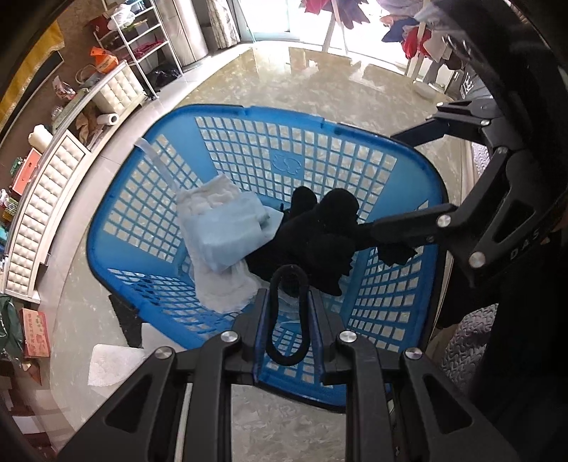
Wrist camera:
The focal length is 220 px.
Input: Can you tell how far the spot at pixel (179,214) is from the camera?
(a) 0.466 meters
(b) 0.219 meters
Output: (b) 0.219 meters
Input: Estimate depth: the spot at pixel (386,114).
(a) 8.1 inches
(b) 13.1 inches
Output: (b) 13.1 inches
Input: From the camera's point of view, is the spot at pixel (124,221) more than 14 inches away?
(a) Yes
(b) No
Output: (b) No
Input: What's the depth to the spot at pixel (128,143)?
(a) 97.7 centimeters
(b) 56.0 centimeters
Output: (a) 97.7 centimeters
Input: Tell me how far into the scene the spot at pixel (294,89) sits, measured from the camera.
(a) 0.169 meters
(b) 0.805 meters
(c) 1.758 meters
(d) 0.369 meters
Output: (d) 0.369 meters
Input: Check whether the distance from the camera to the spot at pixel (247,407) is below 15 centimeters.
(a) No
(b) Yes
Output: (a) No
